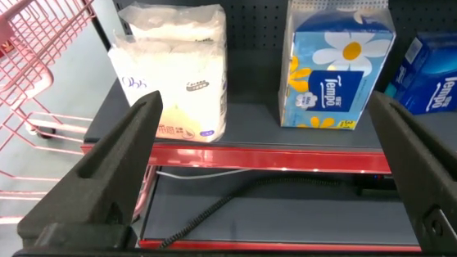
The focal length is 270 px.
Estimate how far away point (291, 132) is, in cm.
49.0
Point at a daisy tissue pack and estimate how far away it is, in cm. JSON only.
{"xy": [339, 34], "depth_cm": 35.2}
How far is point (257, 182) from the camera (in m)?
0.86
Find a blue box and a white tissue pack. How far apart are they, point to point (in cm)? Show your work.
Blue box: pixel (452, 57), depth ≈ 42.0 cm
White tissue pack: pixel (172, 65), depth ≈ 38.2 cm
Difference across the image ≈ 42.5 cm
Depth difference = 42.0 - 38.2 = 3.8 cm
Total distance = sqrt(difference across the image^2 + depth difference^2) = sqrt(42.5^2 + 3.8^2) = 42.7 cm
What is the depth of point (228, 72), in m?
0.60
